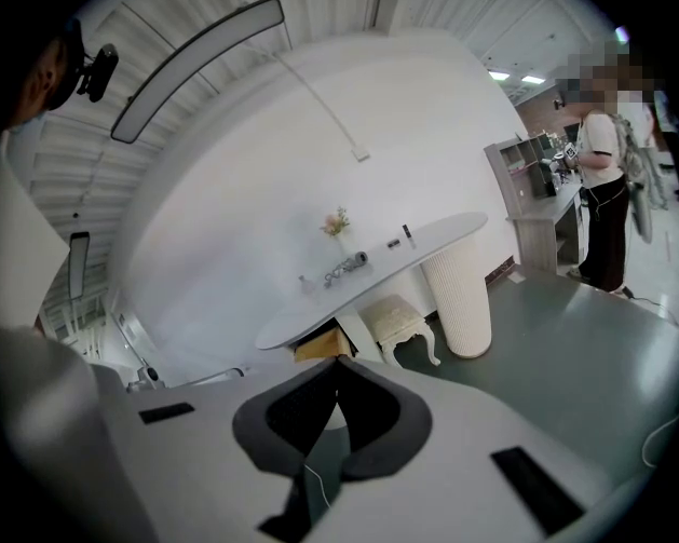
**Question:** How far is it from the spot at pixel (217, 330) over to the spot at pixel (371, 281), in mm? Number only.
**Answer:** 1422

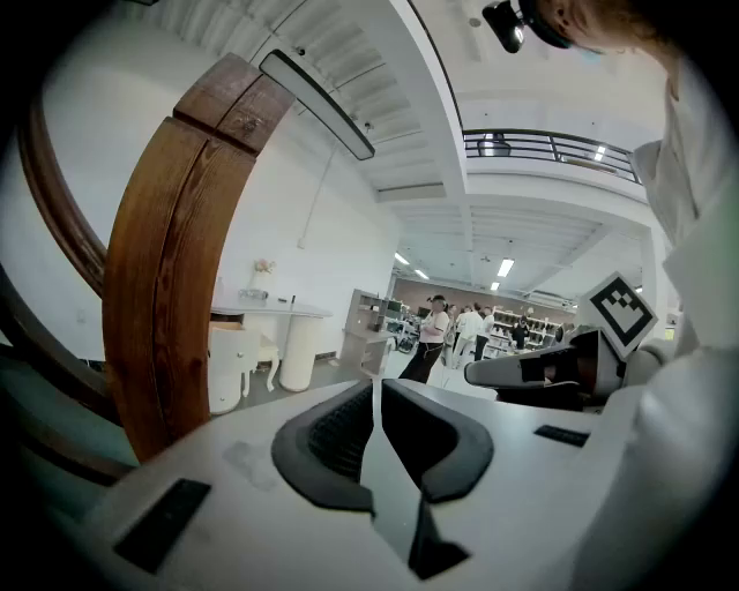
**Question:** How far is it from the spot at pixel (357, 268) over to the spot at pixel (244, 380), in mm? Number only.
**Answer:** 1888

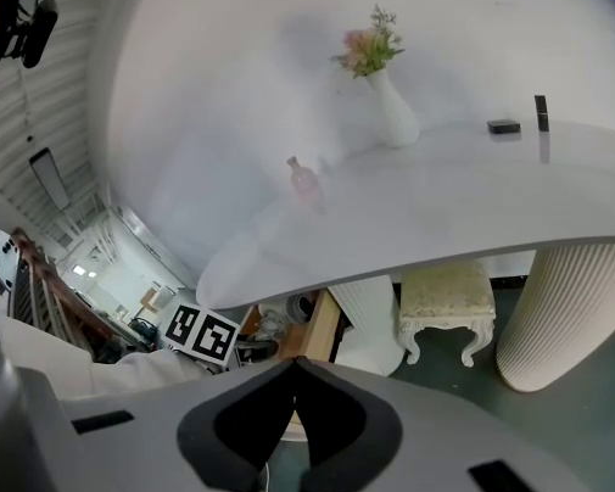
**Question:** How far is it from the spot at pixel (195, 123) over to the spot at pixel (428, 116), in mm? Number only.
**Answer:** 959

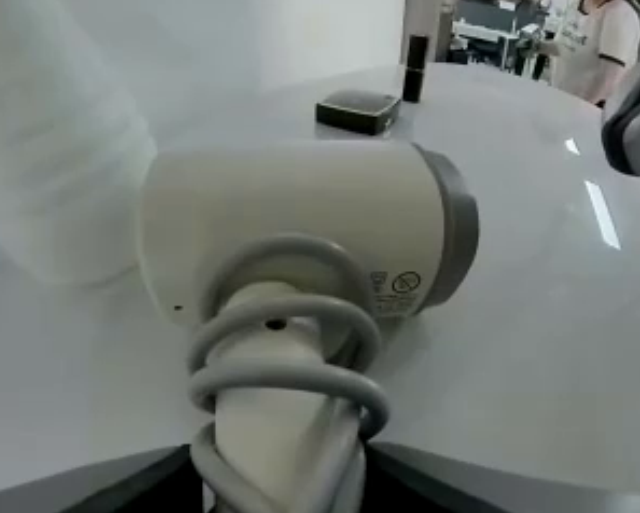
**Question:** How far is it from the spot at pixel (507, 182) over to the spot at pixel (78, 214), in mm? Number only.
**Answer:** 288

